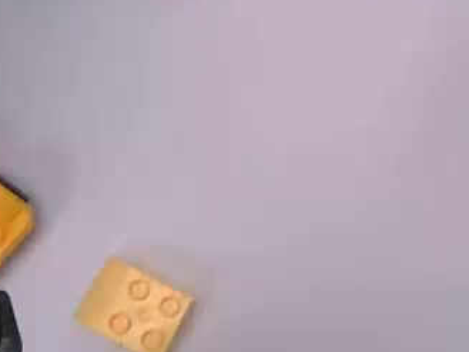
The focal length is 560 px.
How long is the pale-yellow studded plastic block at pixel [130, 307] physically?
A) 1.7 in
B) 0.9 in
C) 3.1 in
A) 1.7 in
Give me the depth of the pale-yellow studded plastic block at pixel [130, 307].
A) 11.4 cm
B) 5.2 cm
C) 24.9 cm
C) 24.9 cm
